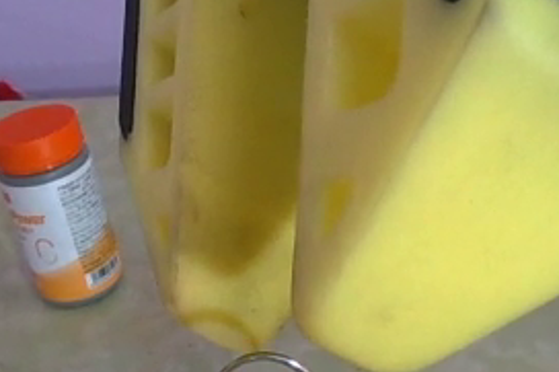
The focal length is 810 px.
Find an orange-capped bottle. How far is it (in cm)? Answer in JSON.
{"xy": [38, 142], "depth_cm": 42.4}
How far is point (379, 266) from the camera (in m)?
0.07
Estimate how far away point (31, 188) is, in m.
0.43
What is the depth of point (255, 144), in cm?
11.2
